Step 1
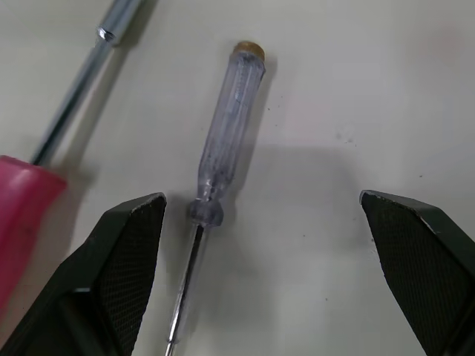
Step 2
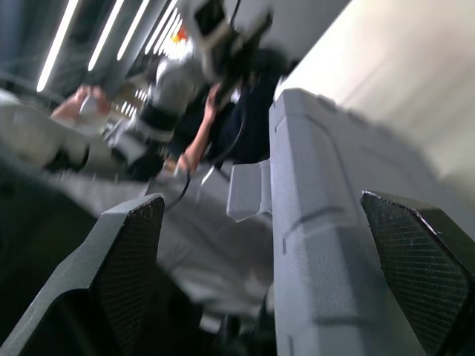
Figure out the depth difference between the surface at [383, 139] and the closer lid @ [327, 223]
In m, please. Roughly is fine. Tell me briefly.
My estimate is 0.16 m.
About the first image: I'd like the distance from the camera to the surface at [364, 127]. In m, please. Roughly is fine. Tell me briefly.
0.11 m from the camera.
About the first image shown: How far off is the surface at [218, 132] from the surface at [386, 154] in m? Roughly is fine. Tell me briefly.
Roughly 0.07 m in a straight line.
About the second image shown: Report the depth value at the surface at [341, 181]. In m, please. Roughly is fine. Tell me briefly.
About 0.12 m from the camera.
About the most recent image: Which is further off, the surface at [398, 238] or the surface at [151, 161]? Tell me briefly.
I think the surface at [151, 161].
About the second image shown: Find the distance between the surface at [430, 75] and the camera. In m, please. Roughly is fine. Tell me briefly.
Around 0.29 m.
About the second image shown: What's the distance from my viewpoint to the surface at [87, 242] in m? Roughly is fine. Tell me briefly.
Estimated at 0.07 m.
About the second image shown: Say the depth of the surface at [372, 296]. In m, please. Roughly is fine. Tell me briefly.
It's roughly 0.08 m from the lens.
